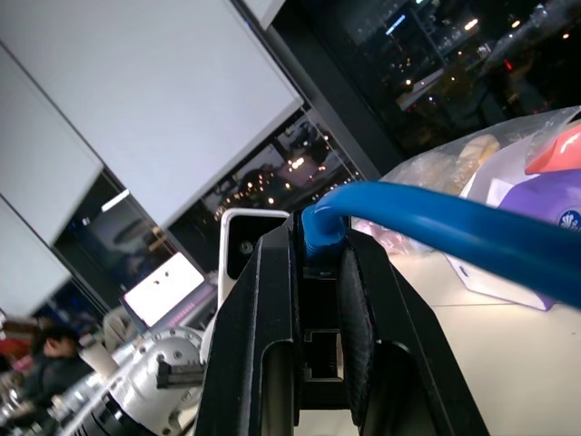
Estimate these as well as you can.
The scene depth at point (485,173) is 0.339 metres.
Seen from the camera, point (256,300) lies at a depth of 0.065 metres.
The distance of point (485,173) from point (256,300) is about 0.340 metres.
Of point (448,297) and point (263,237), the one with the larger depth is point (448,297).
Measured in 3D, the distance from point (263,237) to point (564,216) is 0.329 metres.
Judging by eye, point (257,13) is 1.002 metres from the camera.
From the viewpoint of this photo, point (564,216) is 0.304 metres away.
